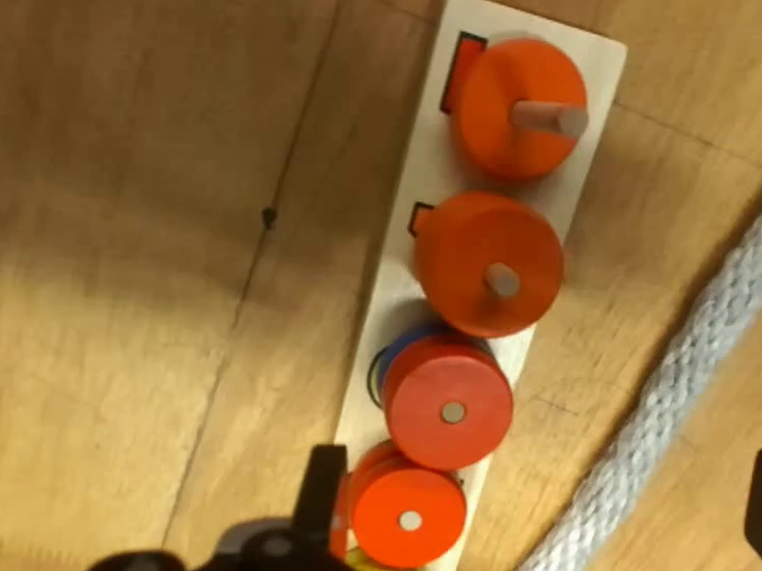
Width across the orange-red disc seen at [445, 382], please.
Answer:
approx. 3.7 cm
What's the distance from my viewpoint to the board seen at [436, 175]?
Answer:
approx. 22.0 cm
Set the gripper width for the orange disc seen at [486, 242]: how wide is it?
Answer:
approx. 4.1 cm
